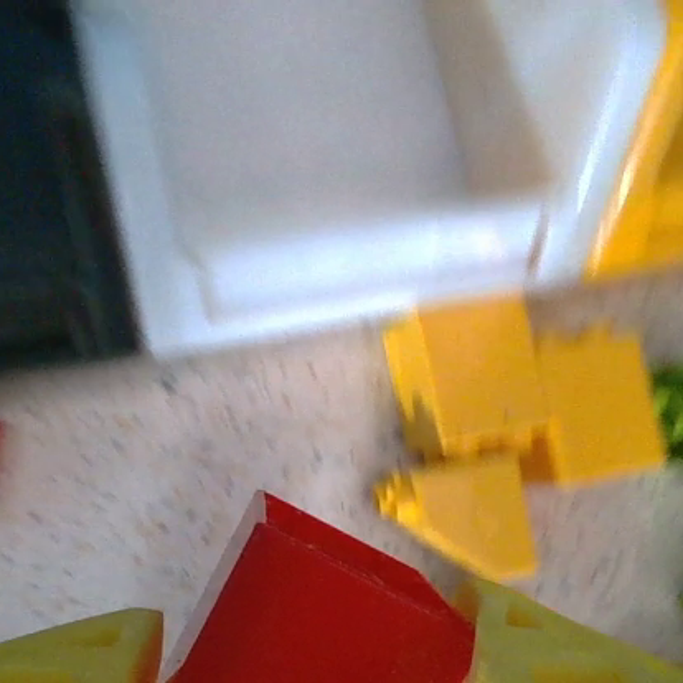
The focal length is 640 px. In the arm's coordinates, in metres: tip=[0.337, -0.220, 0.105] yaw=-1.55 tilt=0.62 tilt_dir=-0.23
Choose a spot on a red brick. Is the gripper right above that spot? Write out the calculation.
Red brick: pixel (309, 652)
Going straight down, the gripper lands at: (292, 630)
Offset right in the image: about -0.002 m
Offset up in the image: about 0.002 m
Image right, in the arm's axes = (cos(yaw), sin(yaw)) = (cos(-1.55), sin(-1.55)) = (0.021, -1.000)
Image up, in the arm's axes = (-sin(yaw), cos(yaw)) = (1.000, 0.021)
Move = offset right * image right + offset up * image up = -0.002 * (0.021, -1.000) + 0.002 * (1.000, 0.021) = (0.002, 0.002) m
New position = tip + move = (0.337, -0.220) + (0.002, 0.002) = (0.339, -0.218) m
Length of the move = sqrt(0.002^2 + 0.002^2) = 0.003 m
Lined up (within 0.02 m)? 0.003 < 0.02, so yes
